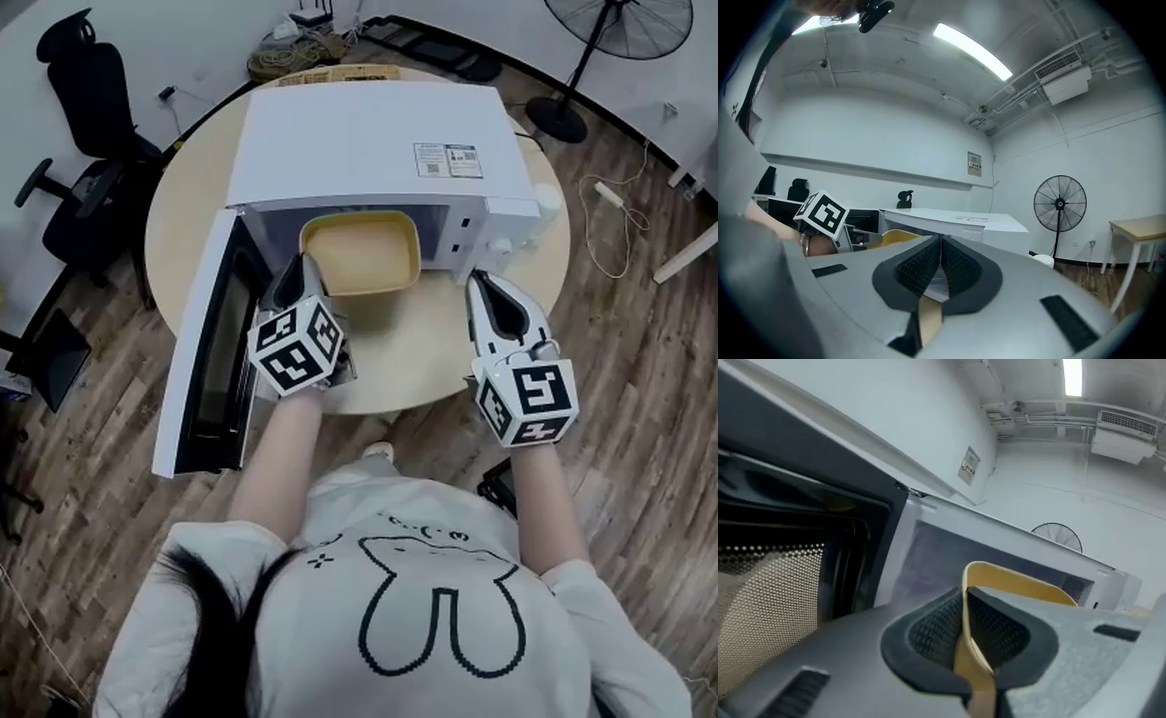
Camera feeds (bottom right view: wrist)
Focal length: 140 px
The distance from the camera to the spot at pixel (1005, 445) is 255.6 cm.
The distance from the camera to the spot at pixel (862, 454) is 122.9 cm.
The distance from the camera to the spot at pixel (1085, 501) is 156.1 cm.
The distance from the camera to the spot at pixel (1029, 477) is 221.2 cm.
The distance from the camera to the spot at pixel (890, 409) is 106.6 cm.
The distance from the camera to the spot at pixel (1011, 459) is 246.2 cm.
